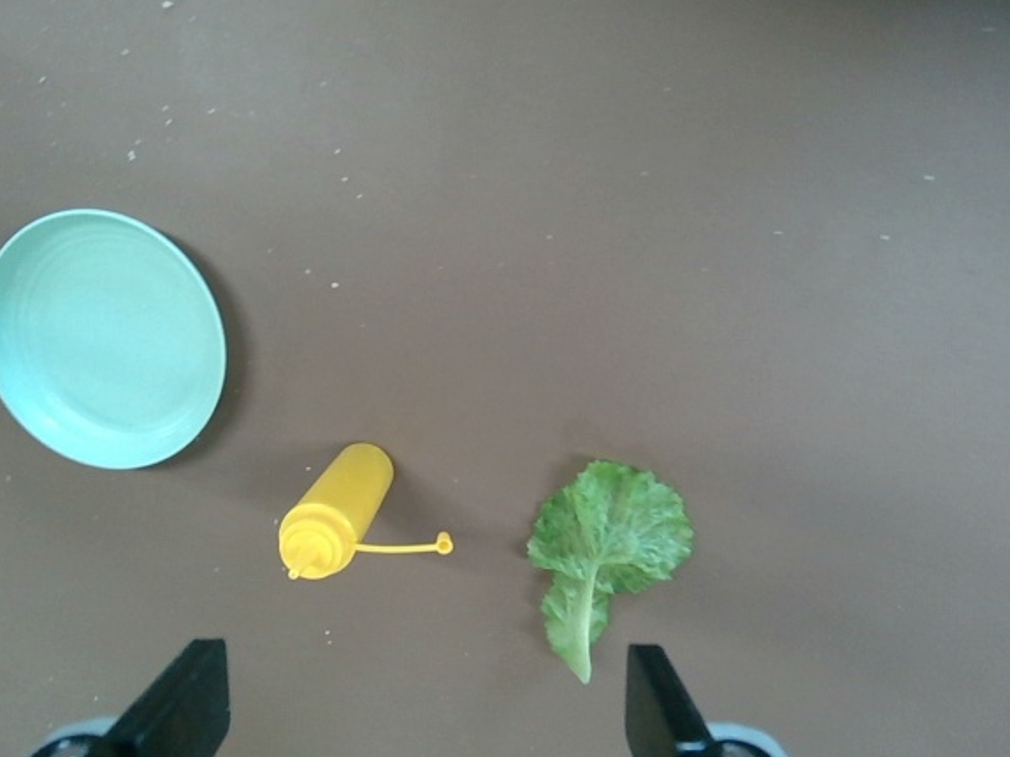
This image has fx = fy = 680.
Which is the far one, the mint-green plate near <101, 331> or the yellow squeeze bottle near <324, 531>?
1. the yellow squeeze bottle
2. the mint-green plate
2
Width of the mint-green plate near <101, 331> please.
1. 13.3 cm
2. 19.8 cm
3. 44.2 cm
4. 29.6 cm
2
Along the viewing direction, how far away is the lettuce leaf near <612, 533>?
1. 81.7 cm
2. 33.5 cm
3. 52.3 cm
3
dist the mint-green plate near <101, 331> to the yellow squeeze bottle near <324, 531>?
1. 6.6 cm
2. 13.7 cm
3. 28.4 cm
3
